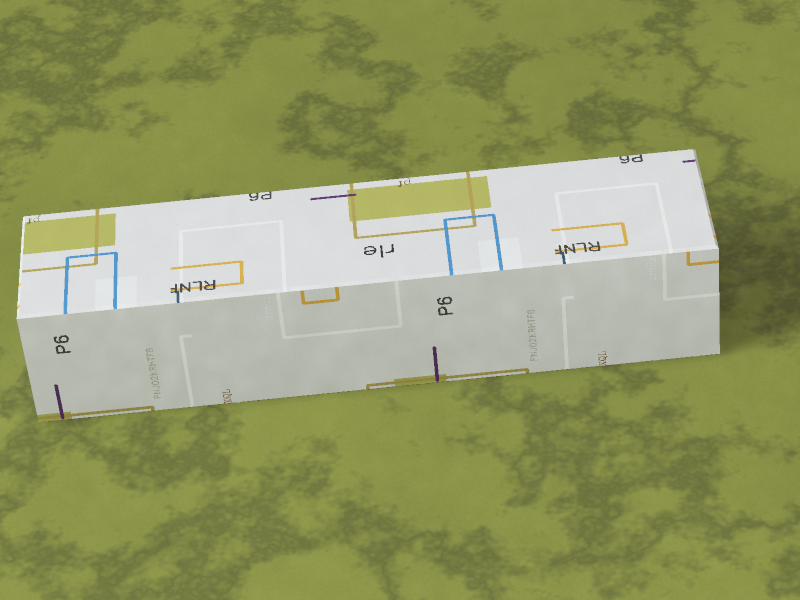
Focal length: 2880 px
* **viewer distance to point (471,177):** 81 cm.
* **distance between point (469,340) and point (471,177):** 5 cm.
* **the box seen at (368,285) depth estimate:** 78 cm.
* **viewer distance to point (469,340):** 79 cm.
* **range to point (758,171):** 87 cm.
